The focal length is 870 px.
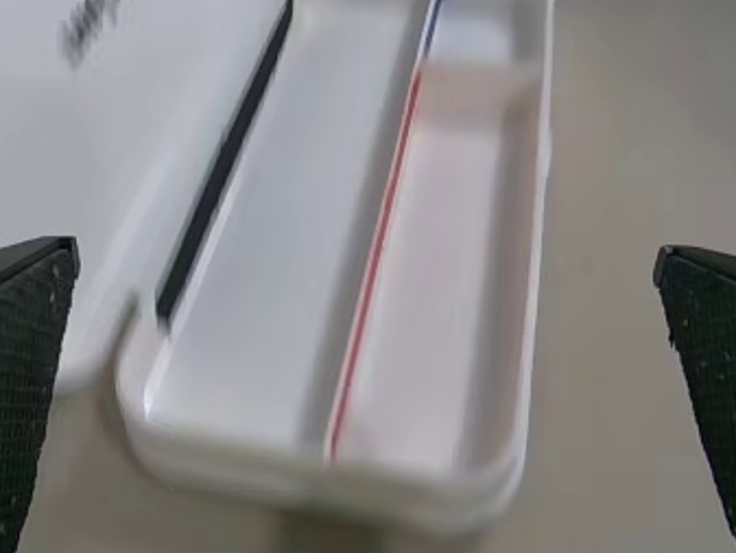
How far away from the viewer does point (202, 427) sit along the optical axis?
17.7cm

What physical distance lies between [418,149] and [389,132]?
0.034 ft

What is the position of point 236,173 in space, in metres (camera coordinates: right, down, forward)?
(-0.035, -0.027, 0.226)

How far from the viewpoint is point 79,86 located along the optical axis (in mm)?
181

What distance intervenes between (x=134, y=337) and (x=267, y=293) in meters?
0.038

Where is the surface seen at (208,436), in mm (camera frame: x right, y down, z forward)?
(-32, 32, 172)

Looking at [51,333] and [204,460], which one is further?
[204,460]

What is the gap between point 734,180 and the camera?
23.4cm

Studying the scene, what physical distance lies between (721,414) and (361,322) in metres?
0.114

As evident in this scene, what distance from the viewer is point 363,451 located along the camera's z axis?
0.586ft

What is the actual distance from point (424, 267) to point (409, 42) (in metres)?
0.090

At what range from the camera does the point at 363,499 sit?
0.172 metres

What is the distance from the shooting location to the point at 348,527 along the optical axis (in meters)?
0.171

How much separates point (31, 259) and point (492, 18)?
21.6 centimetres

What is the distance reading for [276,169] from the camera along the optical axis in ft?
0.754

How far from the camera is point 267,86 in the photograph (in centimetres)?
24.7

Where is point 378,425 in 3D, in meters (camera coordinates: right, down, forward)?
(0.002, 0.031, 0.183)

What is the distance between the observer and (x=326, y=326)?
19.8 centimetres

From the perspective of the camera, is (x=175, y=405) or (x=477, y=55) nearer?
(x=175, y=405)

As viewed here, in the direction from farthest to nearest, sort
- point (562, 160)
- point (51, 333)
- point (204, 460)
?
point (562, 160)
point (204, 460)
point (51, 333)

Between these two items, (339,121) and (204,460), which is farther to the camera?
(339,121)

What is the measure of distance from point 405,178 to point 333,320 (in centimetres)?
5.1

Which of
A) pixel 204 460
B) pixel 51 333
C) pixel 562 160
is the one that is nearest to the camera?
pixel 51 333
